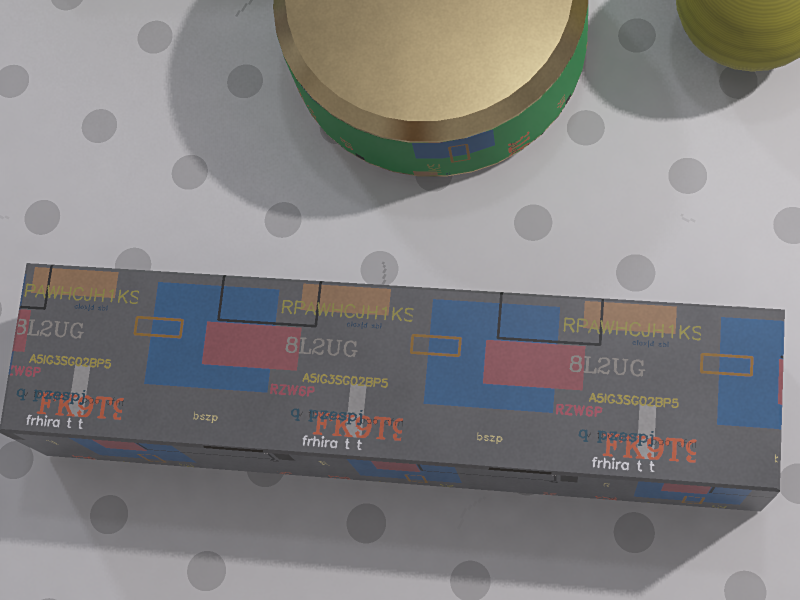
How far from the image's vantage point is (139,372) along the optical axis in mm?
375

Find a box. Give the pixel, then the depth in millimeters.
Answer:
(401,384), 367 millimeters

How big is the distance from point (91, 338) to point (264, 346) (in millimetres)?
45

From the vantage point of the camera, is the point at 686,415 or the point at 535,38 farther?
the point at 535,38

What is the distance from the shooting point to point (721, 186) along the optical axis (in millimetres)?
411

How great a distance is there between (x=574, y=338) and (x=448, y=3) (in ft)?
0.320

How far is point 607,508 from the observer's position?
39.1 cm

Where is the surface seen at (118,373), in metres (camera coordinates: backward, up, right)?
(-0.375, -0.018, -0.071)

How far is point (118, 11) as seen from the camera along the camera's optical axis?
44.5 cm

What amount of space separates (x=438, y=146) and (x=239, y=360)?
0.077 metres

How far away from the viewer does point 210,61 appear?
0.437 meters

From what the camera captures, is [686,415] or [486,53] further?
[486,53]

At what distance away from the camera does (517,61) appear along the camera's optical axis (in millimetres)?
389

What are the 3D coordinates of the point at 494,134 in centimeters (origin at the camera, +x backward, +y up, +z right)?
(-39.4, 4.4, 2.5)

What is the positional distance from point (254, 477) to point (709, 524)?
12.1cm

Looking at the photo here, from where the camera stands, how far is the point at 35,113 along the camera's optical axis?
439 mm

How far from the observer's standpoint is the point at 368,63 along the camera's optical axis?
1.290 feet
